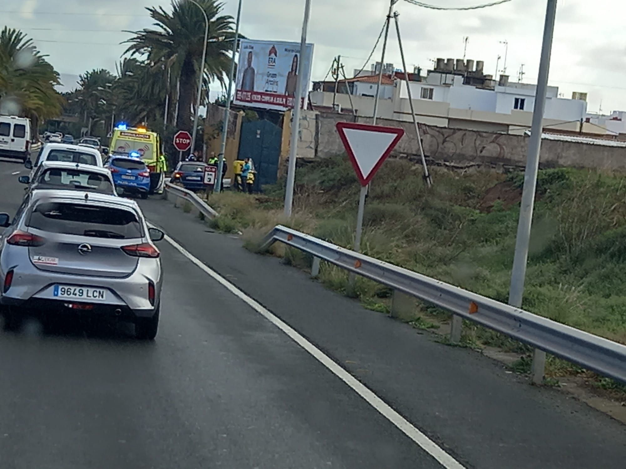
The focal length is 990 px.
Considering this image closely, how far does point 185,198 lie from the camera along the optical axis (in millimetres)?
33250

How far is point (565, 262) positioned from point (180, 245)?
315 inches

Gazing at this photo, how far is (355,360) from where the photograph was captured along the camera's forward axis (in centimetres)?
984

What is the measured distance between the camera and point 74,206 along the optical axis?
9.68 metres

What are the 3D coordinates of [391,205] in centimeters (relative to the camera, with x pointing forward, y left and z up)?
(2941, -232, 85)

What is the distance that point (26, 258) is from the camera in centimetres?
930

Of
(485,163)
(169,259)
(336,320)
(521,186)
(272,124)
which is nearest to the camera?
(336,320)

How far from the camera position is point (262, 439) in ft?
21.5

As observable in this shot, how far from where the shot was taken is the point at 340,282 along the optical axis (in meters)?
15.9

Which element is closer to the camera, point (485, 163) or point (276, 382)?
point (276, 382)

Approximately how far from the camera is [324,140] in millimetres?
43469

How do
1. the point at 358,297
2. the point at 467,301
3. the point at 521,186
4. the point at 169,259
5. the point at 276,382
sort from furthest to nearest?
the point at 521,186 > the point at 169,259 > the point at 358,297 > the point at 467,301 > the point at 276,382

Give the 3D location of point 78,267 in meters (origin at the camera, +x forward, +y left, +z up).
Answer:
(9.34, 2.22, -0.31)

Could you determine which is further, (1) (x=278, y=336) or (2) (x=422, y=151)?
(2) (x=422, y=151)

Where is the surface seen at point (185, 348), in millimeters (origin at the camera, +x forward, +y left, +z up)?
(9734, 1251, -1122)

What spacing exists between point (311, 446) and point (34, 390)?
7.45ft

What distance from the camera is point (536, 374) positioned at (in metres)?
9.35

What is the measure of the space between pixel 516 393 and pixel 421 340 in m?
2.74

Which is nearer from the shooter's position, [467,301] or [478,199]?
[467,301]

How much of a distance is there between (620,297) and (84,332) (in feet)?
30.1

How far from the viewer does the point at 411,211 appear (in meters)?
29.9

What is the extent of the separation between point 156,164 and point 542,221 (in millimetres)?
20563

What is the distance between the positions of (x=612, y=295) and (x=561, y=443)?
1008 centimetres
